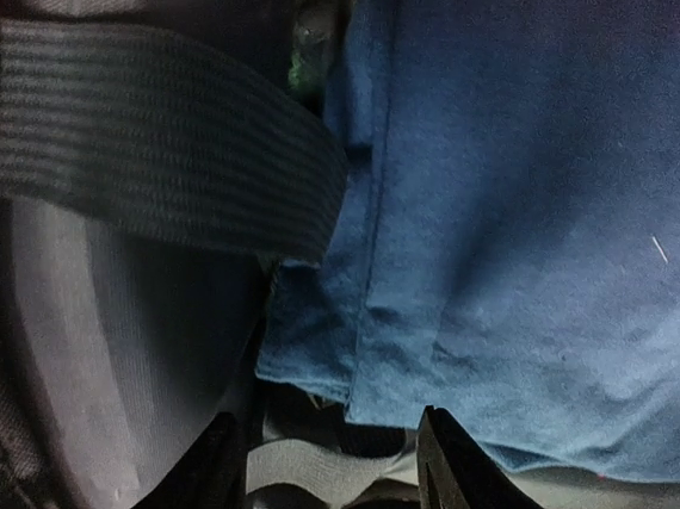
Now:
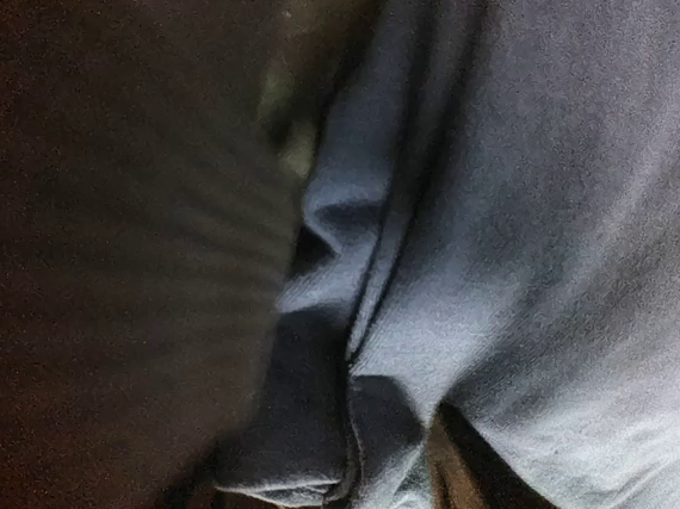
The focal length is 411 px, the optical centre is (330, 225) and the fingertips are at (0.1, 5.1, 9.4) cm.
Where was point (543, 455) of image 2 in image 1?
[552, 361]
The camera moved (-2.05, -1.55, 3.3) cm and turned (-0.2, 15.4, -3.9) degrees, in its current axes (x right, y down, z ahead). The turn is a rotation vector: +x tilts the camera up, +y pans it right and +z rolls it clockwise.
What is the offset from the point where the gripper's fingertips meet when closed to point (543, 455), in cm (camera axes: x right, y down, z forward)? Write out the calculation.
Match in image 1: (552, 361)
Lens distortion: too large to triangulate
Estimated depth ≈ 7.8 cm
Right of the camera ≈ 5.0 cm
Down from the camera ≈ 5.4 cm
Offset = (right, down, depth) - fingertips = (5.0, 5.4, 7.8) - (0.1, 5.1, 9.4) = (4.9, 0.3, -1.6) cm
Is that point where the fingertips would close? maybe
